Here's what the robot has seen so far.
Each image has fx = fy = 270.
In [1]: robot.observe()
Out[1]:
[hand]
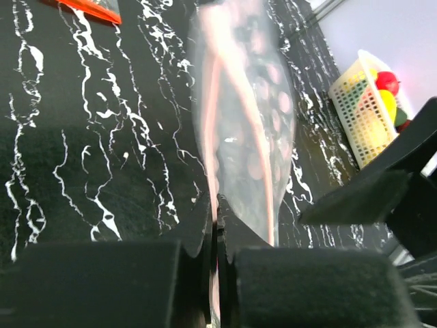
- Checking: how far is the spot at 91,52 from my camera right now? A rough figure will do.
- 29 cm
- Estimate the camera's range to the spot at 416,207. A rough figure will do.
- 19 cm
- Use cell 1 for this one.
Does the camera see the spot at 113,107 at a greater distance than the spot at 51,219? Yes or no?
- yes
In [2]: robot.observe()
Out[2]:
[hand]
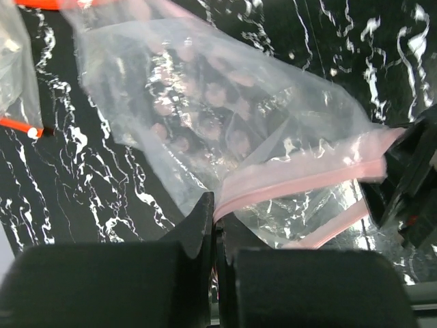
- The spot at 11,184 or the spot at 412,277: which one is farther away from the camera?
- the spot at 11,184
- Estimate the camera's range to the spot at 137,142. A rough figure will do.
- 37 cm
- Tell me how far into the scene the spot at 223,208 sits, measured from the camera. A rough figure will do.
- 12 cm
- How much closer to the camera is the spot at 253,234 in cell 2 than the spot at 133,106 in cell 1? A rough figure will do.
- 21 cm
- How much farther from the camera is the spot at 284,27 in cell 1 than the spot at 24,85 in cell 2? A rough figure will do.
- 23 cm
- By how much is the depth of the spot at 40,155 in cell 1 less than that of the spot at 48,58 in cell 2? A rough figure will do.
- 17 cm
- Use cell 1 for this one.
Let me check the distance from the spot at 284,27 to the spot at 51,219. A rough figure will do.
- 63 cm
